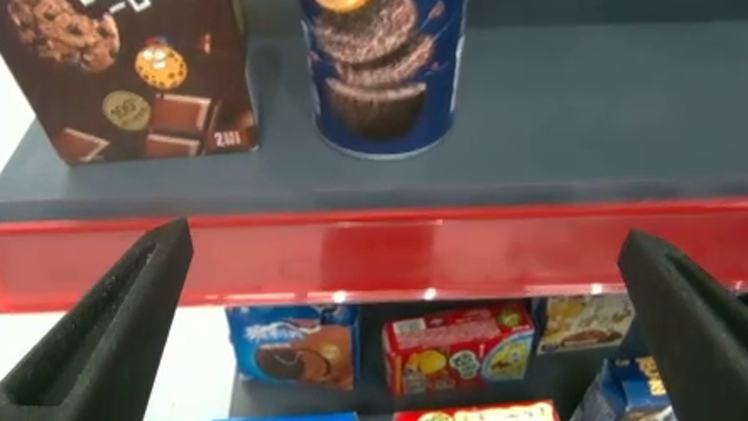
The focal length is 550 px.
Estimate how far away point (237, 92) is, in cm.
22.2
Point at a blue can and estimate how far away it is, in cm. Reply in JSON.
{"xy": [382, 16], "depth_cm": 18.9}
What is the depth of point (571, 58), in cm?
28.4
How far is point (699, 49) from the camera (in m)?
0.289
